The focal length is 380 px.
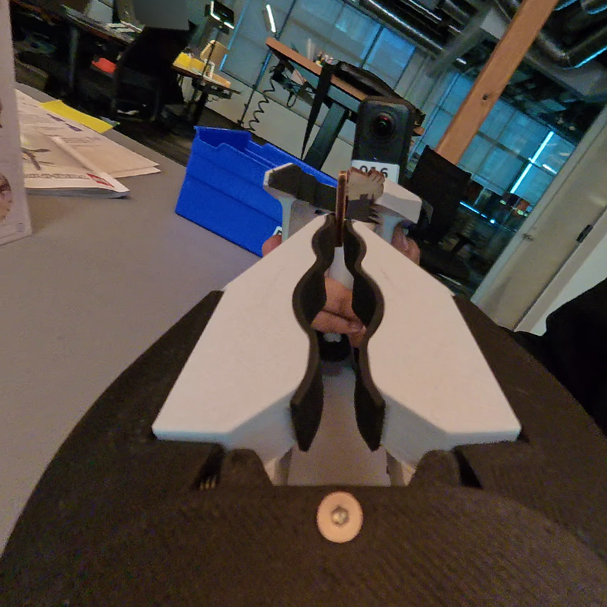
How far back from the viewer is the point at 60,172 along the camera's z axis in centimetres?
38.3

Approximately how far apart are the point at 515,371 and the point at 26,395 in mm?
212

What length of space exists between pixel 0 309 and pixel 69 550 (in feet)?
0.731

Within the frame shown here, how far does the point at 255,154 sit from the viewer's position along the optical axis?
0.598 m

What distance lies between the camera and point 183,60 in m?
3.555

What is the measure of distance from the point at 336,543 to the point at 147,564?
0.023 m

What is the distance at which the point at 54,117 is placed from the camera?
1.763 ft

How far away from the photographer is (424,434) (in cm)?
6.8

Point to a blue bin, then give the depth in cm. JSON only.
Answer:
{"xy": [226, 185], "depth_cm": 42.5}

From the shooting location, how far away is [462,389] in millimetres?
71

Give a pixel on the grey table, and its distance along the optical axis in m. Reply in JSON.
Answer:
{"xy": [39, 294], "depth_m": 0.256}

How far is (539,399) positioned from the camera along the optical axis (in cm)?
6.8

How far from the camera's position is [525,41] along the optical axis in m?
2.216

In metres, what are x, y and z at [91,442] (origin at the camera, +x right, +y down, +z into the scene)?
(-0.034, 0.022, 0.071)

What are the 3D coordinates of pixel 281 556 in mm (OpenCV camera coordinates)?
(-2, 30, 51)
